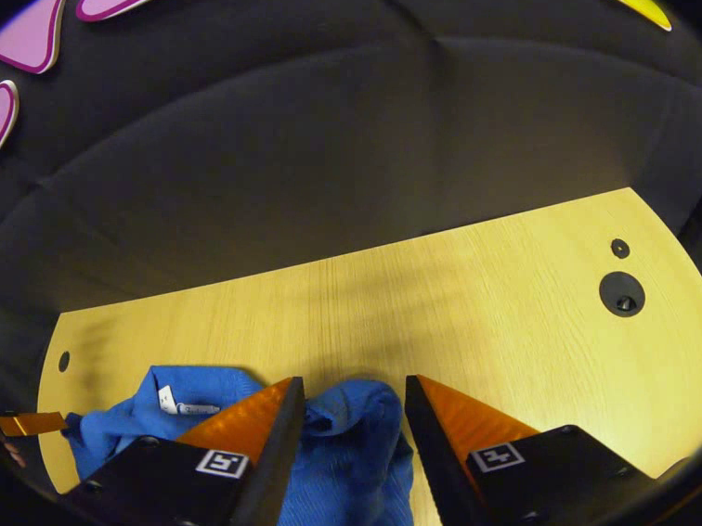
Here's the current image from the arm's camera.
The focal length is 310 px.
Q1. From the camera's point of view, which is nearer: the point at (296, 127) or the point at (509, 226)?
(A) the point at (509, 226)
(B) the point at (296, 127)
A1. B

Q2. What's the distance from my viewpoint to the point at (122, 212)?
(A) 0.448 metres
(B) 0.210 metres
A2. B

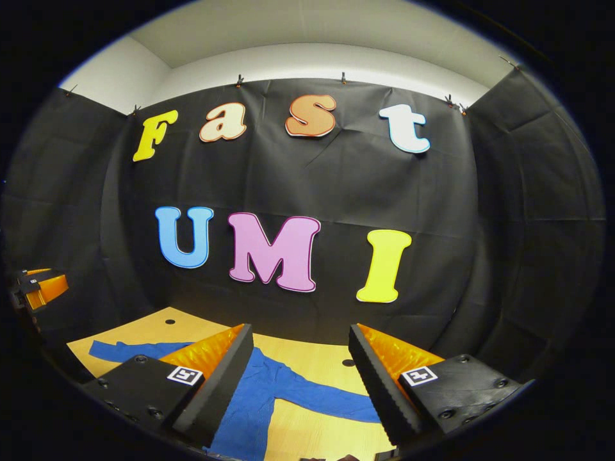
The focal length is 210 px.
Q3. From the camera's point of view, which is nearer: the point at (410, 175) or the point at (280, 376)?
(A) the point at (280, 376)
(B) the point at (410, 175)
A3. A

Q4. What's the distance from my viewpoint to the point at (230, 266)?
(A) 4.425 metres
(B) 1.356 metres
(C) 2.449 metres
(D) 0.751 metres
A4. D

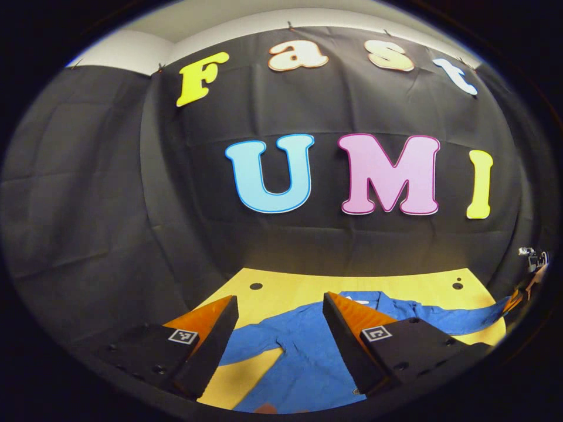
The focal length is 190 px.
Q5. From the camera's point of view, which is nearer: the point at (380, 245) or the point at (162, 263)?
(A) the point at (162, 263)
(B) the point at (380, 245)
A5. B

Q6. What's the distance from my viewpoint to the point at (183, 130)?
(A) 0.666 metres
(B) 0.355 metres
(C) 1.250 metres
A6. A

